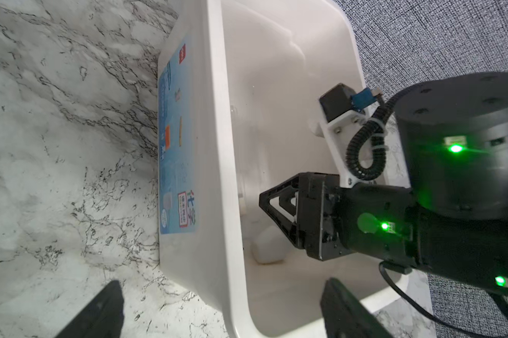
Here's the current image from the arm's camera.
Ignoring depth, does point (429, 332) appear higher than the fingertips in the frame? No.
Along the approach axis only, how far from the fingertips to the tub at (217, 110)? About 10.1 cm.
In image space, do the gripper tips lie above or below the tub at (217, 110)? Below.
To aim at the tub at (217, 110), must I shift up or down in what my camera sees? Up.
